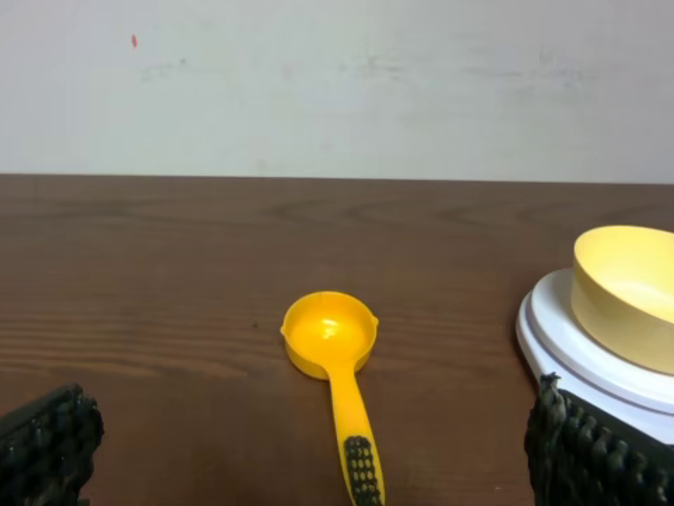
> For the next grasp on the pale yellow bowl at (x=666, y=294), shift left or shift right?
Right
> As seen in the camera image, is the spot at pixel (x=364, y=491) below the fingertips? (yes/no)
Yes
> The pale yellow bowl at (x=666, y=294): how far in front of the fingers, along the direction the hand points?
211 mm
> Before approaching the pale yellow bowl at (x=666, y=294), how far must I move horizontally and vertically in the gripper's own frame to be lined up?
Right by 253 mm, then down by 99 mm
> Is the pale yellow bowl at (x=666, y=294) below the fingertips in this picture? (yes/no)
No
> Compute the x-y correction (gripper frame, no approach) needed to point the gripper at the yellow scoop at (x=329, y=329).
Right by 9 mm, then down by 134 mm
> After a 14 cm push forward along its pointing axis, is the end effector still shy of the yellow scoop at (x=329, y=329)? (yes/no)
Yes
